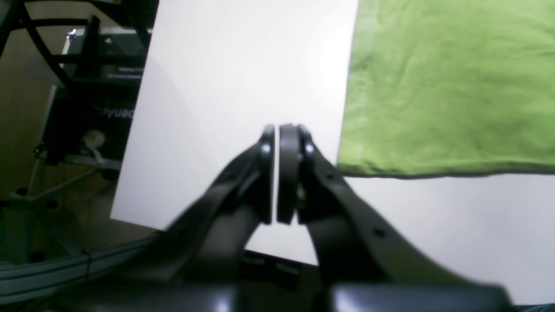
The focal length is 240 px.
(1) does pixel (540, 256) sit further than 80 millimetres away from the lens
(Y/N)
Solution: Y
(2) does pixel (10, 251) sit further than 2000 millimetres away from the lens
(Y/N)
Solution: N
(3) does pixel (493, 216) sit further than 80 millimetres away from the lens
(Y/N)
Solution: Y
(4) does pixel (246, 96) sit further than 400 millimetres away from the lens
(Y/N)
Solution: N
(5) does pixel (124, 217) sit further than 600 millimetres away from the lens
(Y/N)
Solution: N
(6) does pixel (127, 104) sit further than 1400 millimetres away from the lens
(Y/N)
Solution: N
